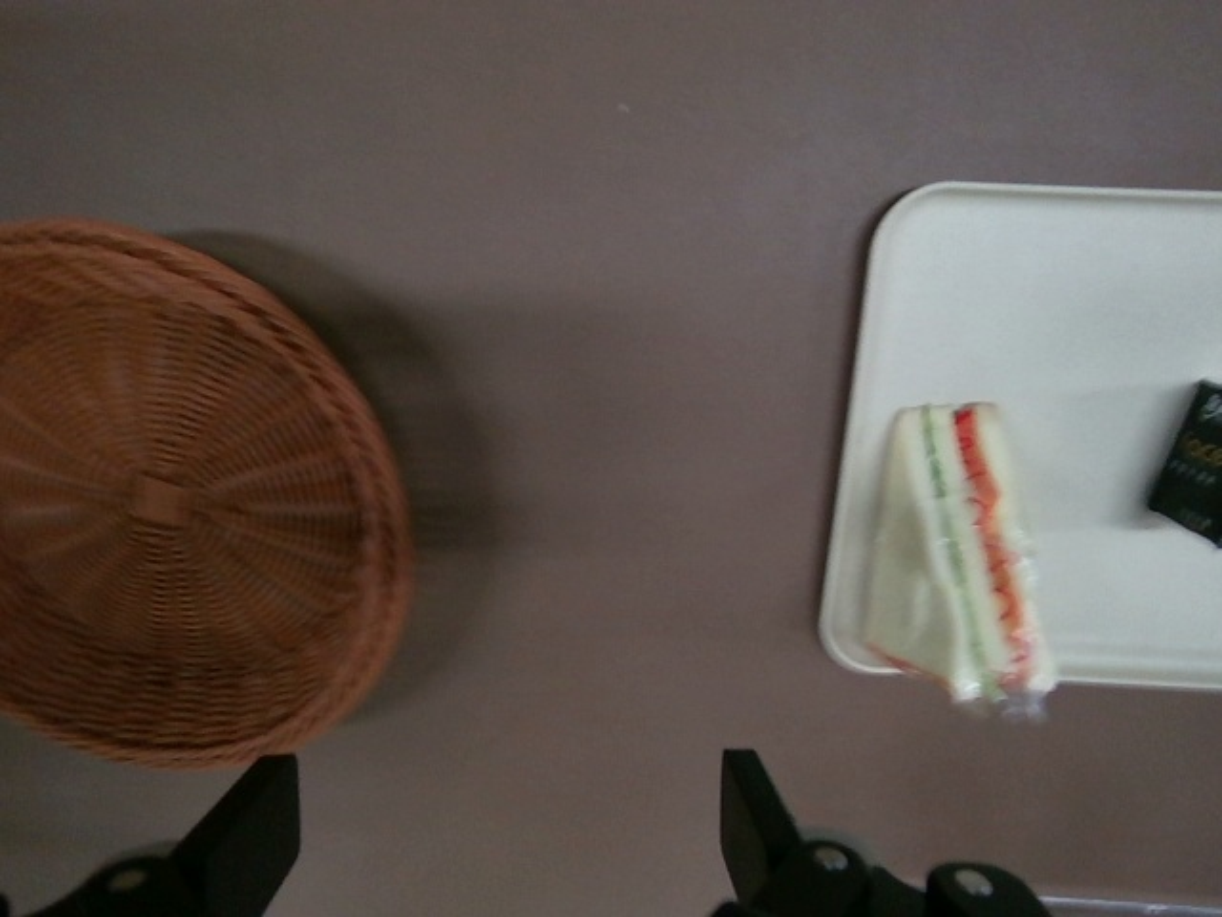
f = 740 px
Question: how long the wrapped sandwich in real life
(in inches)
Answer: I'd guess 5.9 in.

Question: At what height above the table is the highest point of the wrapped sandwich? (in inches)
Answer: It reaches 4.1 in.

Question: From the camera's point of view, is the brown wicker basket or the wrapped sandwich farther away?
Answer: It would be the brown wicker basket.

